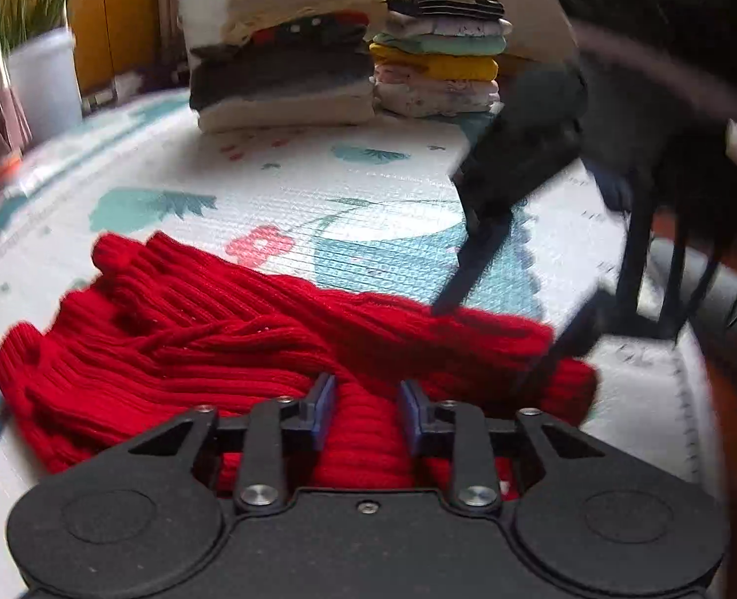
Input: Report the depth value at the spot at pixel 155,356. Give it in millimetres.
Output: ~179 millimetres
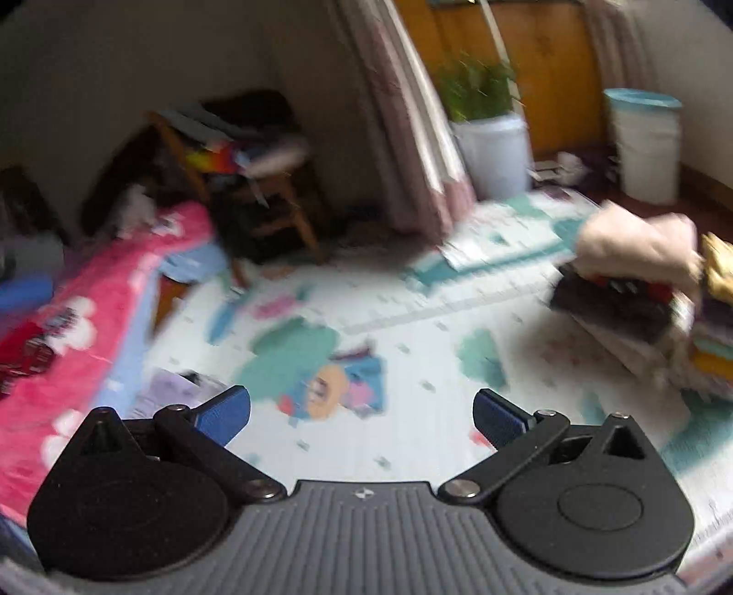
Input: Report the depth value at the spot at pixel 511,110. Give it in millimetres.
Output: ~1262 millimetres
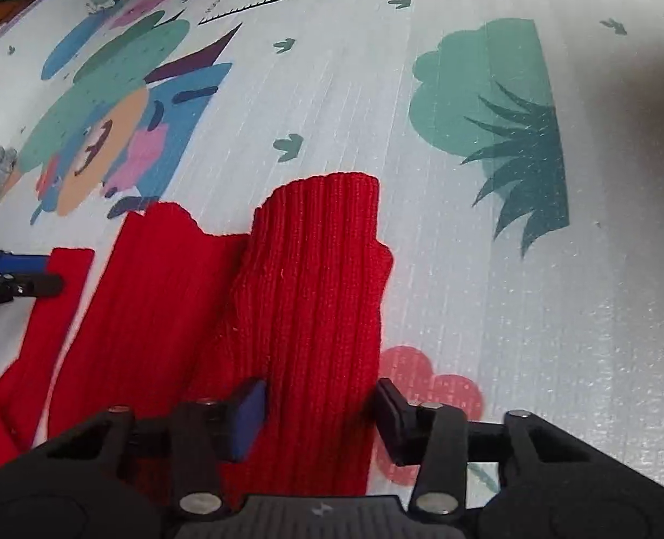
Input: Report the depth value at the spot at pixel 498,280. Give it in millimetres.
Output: ~173 millimetres
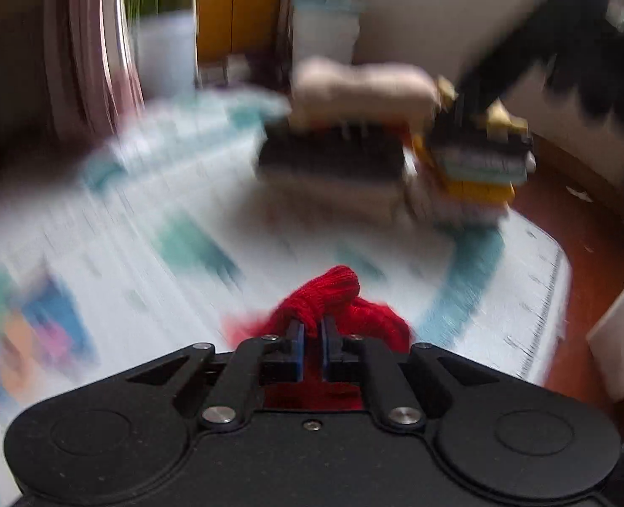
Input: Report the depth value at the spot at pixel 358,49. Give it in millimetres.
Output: ~1447 millimetres
